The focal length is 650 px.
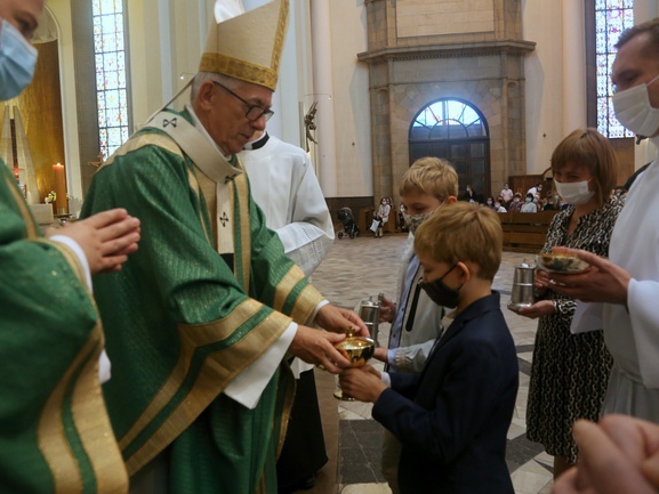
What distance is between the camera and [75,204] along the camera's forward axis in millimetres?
12791

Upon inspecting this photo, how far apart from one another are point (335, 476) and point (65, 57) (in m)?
15.6

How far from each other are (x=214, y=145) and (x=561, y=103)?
21998mm

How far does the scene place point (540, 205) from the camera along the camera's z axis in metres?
17.5

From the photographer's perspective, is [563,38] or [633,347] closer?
[633,347]

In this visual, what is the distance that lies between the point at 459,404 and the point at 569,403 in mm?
1160

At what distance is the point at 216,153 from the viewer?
207 centimetres

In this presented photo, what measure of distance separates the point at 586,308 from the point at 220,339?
4.01 feet

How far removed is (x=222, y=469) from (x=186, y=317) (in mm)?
464

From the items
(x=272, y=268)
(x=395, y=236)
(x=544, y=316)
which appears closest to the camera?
(x=272, y=268)

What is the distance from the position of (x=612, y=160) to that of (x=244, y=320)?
5.80ft

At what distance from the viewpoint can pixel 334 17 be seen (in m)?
22.2

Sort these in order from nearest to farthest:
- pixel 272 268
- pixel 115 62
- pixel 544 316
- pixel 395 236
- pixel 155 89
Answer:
1. pixel 272 268
2. pixel 544 316
3. pixel 155 89
4. pixel 115 62
5. pixel 395 236

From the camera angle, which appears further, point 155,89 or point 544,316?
point 155,89

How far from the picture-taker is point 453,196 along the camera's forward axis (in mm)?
2544

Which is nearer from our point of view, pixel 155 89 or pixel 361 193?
pixel 155 89

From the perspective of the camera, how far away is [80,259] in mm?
1216

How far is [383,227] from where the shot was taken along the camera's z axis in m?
21.8

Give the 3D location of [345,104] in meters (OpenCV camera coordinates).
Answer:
(0.55, -4.94, 22.42)

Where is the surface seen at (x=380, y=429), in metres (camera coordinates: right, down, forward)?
(0.31, 1.11, 3.92)

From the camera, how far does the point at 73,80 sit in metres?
16.1

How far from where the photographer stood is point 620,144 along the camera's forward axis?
22713 millimetres

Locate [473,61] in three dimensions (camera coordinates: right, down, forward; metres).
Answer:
(4.79, -6.20, 21.52)
